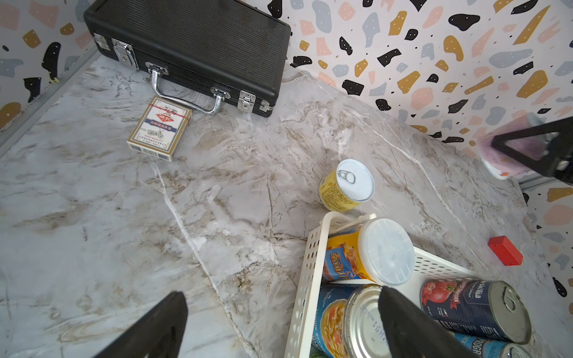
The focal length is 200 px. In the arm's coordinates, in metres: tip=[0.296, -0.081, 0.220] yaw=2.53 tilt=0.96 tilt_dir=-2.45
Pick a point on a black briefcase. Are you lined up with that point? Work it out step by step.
Black briefcase: pixel (212, 45)
Going straight down, the gripper lands at: (230, 292)
Error right in the image ≈ -0.076 m
Error up in the image ≈ 0.354 m
Image right, in the arm's axes = (cos(yaw), sin(yaw)) = (cos(2.53), sin(2.53)) = (-0.819, 0.574)
Image up, in the arm's axes = (-sin(yaw), cos(yaw)) = (-0.574, -0.819)
Move = error right × image right + error up × image up = -0.076 × (-0.819, 0.574) + 0.354 × (-0.574, -0.819) = (-0.141, -0.334) m
Target = tip + move = (0.296, -0.081) + (-0.141, -0.334) = (0.155, -0.415) m
Length of the move = √((-0.141)² + (-0.334)²) = 0.363 m
Lined up (within 0.02 m)? 0.363 ≥ 0.02, so no
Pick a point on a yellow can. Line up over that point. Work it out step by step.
Yellow can: pixel (347, 187)
Going straight down, the gripper lands at: (230, 292)
Error right in the image ≈ 0.164 m
Error up in the image ≈ 0.143 m
Image right, in the arm's axes = (cos(yaw), sin(yaw)) = (cos(2.53), sin(2.53)) = (-0.819, 0.574)
Image up, in the arm's axes = (-sin(yaw), cos(yaw)) = (-0.574, -0.819)
Move = error right × image right + error up × image up = 0.164 × (-0.819, 0.574) + 0.143 × (-0.574, -0.819) = (-0.216, -0.023) m
Target = tip + move = (0.296, -0.081) + (-0.216, -0.023) = (0.080, -0.104) m
Length of the move = √((-0.216)² + (-0.023)²) = 0.217 m
Already lined up (within 0.02 m)? 0.217 ≥ 0.02, so no
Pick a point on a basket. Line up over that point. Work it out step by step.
Basket: pixel (432, 267)
Going straight down, the gripper lands at: (230, 292)
Error right in the image ≈ 0.313 m
Error up in the image ≈ 0.031 m
Image right, in the arm's axes = (cos(yaw), sin(yaw)) = (cos(2.53), sin(2.53)) = (-0.819, 0.574)
Image up, in the arm's axes = (-sin(yaw), cos(yaw)) = (-0.574, -0.819)
Move = error right × image right + error up × image up = 0.313 × (-0.819, 0.574) + 0.031 × (-0.574, -0.819) = (-0.274, 0.154) m
Target = tip + move = (0.296, -0.081) + (-0.274, 0.154) = (0.022, 0.073) m
Length of the move = √((-0.274)² + 0.154²) = 0.314 m
Already lined up (within 0.02 m)? 0.314 ≥ 0.02, so no
